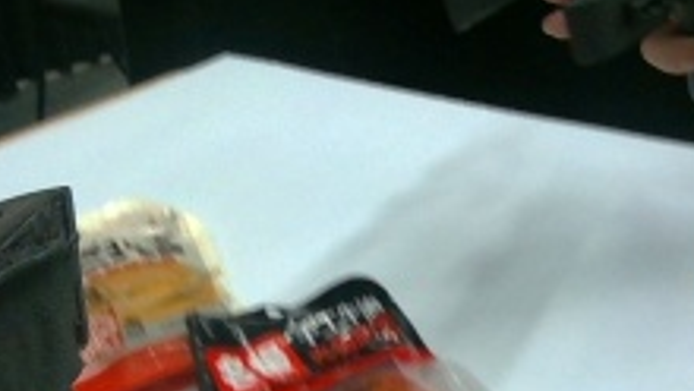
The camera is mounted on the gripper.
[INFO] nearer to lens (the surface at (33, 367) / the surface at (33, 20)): The surface at (33, 367)
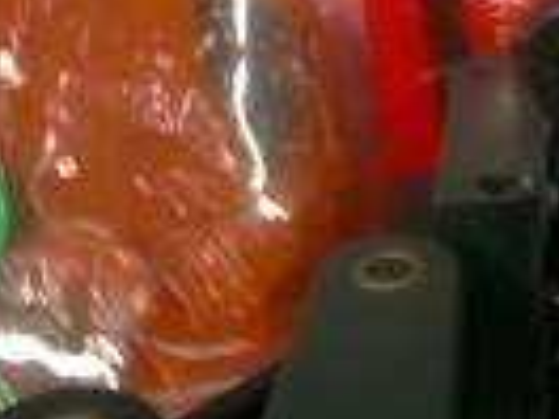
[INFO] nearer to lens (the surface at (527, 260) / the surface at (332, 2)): The surface at (527, 260)
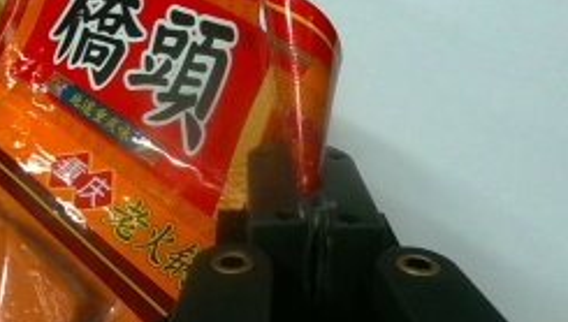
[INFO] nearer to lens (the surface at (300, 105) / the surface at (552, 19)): The surface at (300, 105)
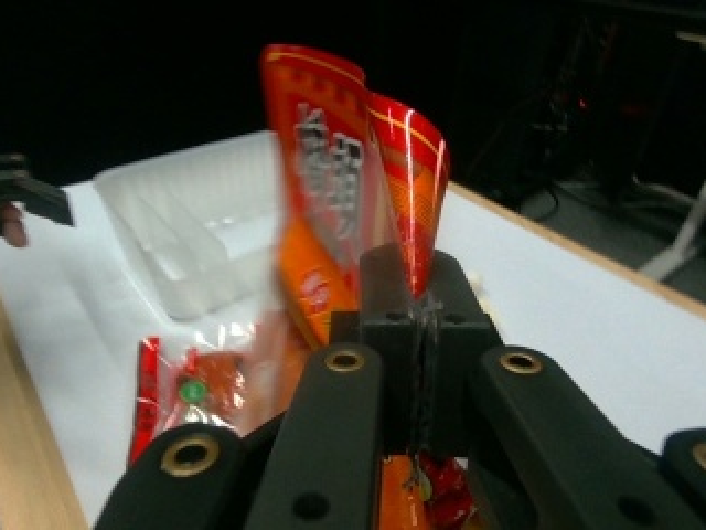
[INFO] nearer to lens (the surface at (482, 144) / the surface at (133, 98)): The surface at (133, 98)
